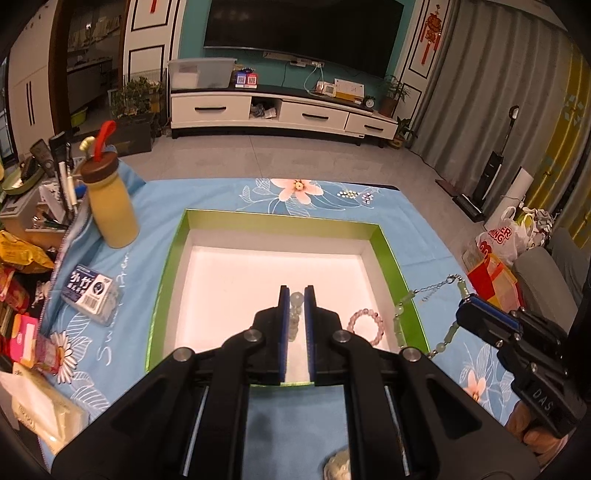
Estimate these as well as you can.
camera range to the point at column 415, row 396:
0.05 meters
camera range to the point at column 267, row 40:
1.30 meters
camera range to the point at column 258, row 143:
1.61 meters
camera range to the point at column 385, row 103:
1.91 meters
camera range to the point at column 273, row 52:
1.41 meters
